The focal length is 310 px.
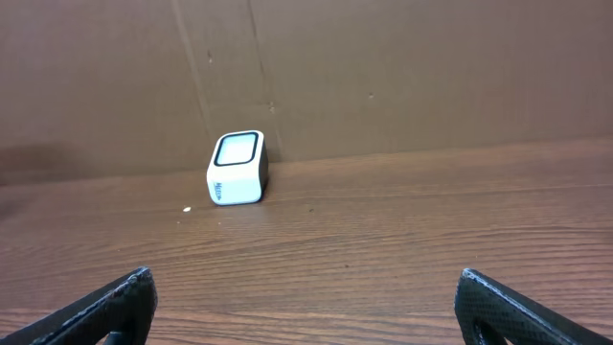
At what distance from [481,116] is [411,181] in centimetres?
19.7

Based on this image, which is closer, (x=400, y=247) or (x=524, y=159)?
(x=400, y=247)

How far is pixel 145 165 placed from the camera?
72.1 centimetres

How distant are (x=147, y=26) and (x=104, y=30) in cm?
9.1

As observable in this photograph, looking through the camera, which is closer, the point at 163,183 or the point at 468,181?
the point at 468,181

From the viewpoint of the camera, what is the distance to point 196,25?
22.35 inches

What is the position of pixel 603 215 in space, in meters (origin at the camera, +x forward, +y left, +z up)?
(0.365, -0.356, -0.052)

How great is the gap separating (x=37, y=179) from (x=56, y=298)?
57.2 cm

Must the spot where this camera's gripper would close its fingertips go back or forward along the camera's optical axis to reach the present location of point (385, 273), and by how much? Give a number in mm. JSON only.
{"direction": "forward", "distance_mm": 242}

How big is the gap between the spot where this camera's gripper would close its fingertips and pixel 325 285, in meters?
0.258

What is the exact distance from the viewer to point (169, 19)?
57.0 centimetres

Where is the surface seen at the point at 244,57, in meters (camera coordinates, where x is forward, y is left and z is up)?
(0.581, 0.111, 0.212)

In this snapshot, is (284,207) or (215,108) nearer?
(284,207)

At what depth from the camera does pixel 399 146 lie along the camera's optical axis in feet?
1.999

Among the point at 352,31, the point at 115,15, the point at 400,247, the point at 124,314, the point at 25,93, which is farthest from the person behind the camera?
the point at 25,93

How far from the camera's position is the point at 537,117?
548 millimetres

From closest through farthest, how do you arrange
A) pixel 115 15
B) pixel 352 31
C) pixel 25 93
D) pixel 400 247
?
pixel 400 247, pixel 352 31, pixel 115 15, pixel 25 93

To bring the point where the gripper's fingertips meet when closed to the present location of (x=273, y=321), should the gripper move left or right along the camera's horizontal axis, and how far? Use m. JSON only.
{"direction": "left", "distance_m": 0.030}

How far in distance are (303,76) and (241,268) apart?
1.199 ft

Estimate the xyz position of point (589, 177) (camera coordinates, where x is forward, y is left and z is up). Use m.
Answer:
(0.435, -0.404, -0.009)

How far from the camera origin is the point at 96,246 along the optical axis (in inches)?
18.73

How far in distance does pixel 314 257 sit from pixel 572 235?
290mm

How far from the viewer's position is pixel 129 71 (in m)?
0.626

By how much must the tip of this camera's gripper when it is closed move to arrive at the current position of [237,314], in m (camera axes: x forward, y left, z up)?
(0.224, 0.069, -0.113)

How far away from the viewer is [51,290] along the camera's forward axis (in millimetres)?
398

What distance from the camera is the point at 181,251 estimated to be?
431 mm

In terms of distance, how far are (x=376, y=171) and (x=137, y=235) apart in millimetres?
412
